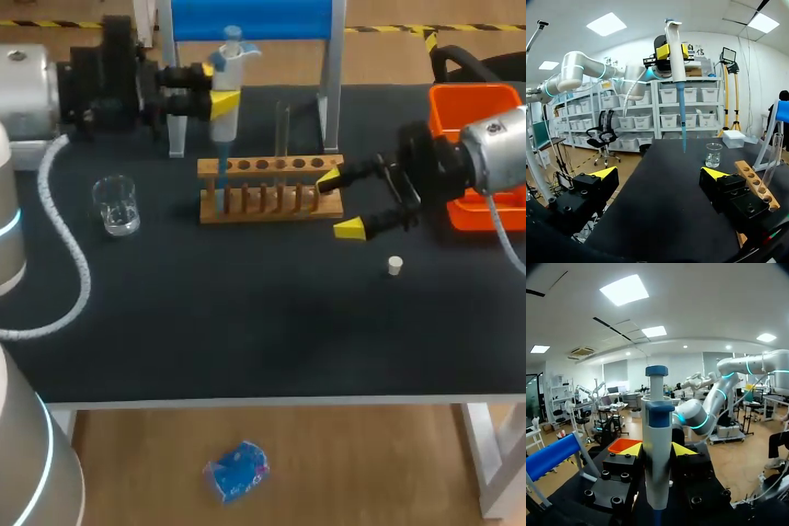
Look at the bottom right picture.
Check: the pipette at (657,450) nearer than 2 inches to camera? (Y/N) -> N
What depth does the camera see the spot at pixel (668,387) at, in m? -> roughly 4.167 meters
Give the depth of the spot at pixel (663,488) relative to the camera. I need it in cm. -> roughly 8.0 centimeters
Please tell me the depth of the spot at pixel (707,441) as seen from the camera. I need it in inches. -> roughly 79.6 inches
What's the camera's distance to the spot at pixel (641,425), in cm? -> roughly 314.7 centimeters
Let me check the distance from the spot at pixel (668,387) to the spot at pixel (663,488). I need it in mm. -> roughly 4118 millimeters
